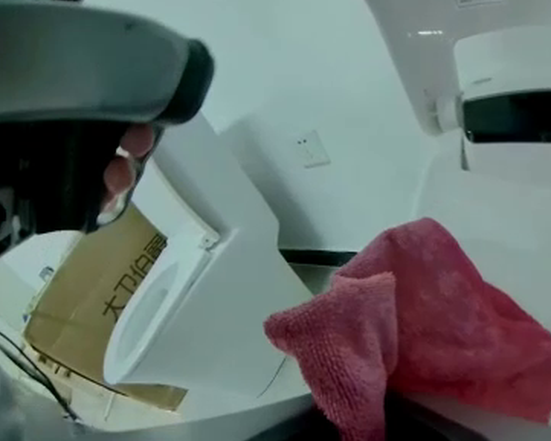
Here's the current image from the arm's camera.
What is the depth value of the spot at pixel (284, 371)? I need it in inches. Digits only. 27.0
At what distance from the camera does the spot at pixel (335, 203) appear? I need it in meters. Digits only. 0.636
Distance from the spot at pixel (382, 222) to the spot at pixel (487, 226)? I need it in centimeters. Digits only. 47.7
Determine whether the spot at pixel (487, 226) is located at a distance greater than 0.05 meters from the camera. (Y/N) Y
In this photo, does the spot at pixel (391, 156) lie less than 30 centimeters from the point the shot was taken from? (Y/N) N
